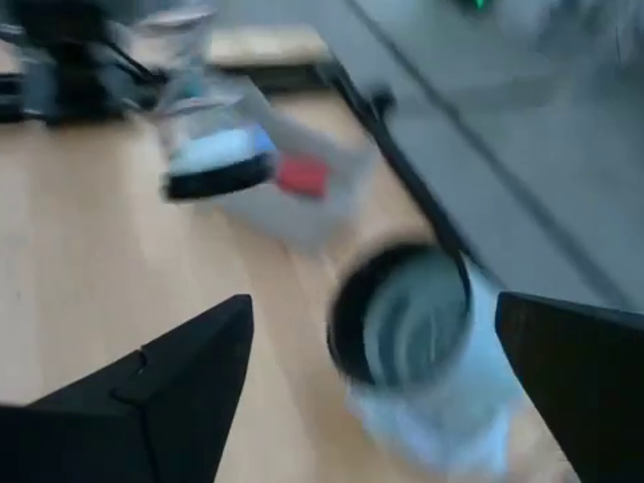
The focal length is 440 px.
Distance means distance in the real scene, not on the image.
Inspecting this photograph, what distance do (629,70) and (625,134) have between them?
787mm

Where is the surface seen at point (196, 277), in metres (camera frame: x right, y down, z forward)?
(-0.125, 0.035, 0.443)

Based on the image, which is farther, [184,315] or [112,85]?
[112,85]

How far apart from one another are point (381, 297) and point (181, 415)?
0.272 meters

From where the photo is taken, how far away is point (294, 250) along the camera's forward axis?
1.574 feet

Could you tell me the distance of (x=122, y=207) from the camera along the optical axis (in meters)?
0.480

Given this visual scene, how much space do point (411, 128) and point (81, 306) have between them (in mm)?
1873

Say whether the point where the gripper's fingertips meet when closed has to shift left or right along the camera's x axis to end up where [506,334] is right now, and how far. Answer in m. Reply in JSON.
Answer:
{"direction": "right", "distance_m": 0.029}

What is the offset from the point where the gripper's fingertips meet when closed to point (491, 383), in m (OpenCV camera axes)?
(0.105, 0.082, 0.195)

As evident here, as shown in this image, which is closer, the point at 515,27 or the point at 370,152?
the point at 370,152

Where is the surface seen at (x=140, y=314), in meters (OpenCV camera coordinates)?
(-0.168, 0.068, 0.412)

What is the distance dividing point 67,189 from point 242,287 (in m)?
0.224

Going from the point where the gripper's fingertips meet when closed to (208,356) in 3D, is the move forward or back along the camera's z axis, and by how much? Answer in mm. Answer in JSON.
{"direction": "back", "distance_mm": 27}

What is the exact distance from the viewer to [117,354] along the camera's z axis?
387 mm

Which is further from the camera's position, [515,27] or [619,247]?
[515,27]

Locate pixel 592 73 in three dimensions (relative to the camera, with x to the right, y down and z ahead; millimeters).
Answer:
(1708, -1063, 2676)

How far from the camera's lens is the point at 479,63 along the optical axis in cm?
252.6

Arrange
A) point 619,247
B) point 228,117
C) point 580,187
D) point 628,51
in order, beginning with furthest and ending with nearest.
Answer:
1. point 628,51
2. point 580,187
3. point 619,247
4. point 228,117

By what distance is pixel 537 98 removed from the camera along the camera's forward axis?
2.396 meters

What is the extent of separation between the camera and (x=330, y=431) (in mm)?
375

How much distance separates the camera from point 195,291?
0.434m

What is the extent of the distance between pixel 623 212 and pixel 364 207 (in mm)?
1908

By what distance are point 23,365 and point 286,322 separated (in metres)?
0.222

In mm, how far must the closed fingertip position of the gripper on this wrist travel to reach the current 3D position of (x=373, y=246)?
394

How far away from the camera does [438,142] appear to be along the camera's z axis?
79.81 inches

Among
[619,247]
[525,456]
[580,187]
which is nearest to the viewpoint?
[525,456]

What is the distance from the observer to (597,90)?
8.360 feet
